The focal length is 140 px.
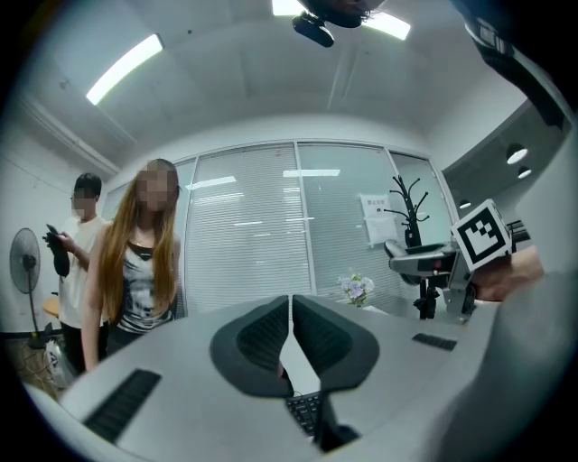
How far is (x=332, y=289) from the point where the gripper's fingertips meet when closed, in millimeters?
1015

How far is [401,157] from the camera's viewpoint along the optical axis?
1281 millimetres

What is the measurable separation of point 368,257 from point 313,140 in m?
1.24

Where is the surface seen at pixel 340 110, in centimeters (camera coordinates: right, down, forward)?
(67.8, -155.7, 135.8)

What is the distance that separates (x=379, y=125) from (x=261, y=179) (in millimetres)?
1721

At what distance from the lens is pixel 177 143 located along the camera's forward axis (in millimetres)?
1267

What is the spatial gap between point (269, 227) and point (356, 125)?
63.08 inches

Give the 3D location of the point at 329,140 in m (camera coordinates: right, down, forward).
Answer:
(0.421, -0.937, 1.231)

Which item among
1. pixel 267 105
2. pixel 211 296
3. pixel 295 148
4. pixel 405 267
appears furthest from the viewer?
pixel 267 105

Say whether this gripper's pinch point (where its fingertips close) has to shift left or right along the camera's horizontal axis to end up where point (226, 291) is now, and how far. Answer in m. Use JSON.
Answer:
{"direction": "left", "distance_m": 0.495}

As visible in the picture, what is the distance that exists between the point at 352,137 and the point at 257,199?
126.1 centimetres

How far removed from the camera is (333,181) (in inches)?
45.61

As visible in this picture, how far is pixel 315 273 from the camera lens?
1002mm

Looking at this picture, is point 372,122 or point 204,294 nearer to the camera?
point 204,294

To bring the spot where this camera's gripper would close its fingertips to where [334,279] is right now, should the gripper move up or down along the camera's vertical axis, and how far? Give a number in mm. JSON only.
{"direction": "down", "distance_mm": 330}

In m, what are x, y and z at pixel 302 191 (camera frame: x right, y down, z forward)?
(0.123, -0.329, 1.129)

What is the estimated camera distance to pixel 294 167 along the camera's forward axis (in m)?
1.19

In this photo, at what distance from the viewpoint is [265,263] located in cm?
100.7

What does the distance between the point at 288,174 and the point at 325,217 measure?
0.50 meters

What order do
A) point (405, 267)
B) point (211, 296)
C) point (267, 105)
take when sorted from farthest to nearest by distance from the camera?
1. point (267, 105)
2. point (211, 296)
3. point (405, 267)

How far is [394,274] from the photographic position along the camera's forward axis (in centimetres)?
98.5

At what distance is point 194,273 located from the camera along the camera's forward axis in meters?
0.98

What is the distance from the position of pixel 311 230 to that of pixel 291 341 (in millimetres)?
773

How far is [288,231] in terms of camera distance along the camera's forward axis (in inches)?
41.80

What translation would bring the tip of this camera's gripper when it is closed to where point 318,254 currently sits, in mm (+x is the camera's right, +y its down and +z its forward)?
(223, 139, 922)

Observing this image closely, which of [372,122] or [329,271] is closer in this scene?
[329,271]
